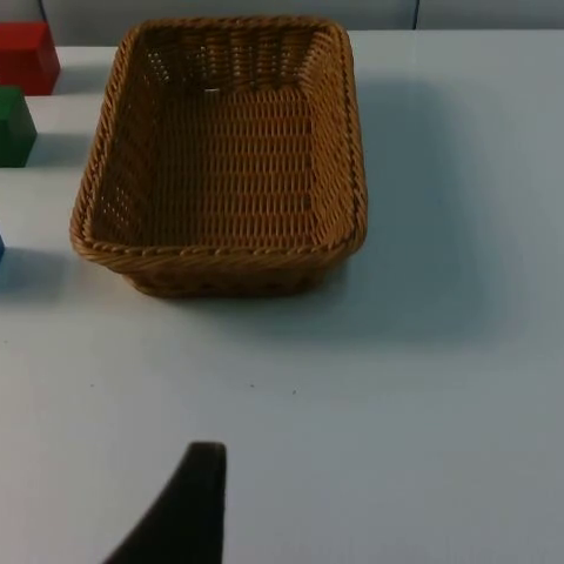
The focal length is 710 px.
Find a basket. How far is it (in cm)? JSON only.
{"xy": [222, 188], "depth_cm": 59.0}
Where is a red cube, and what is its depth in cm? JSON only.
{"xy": [21, 53], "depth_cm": 66.7}
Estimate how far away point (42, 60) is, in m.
0.680
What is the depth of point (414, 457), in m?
0.430
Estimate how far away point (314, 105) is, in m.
0.646
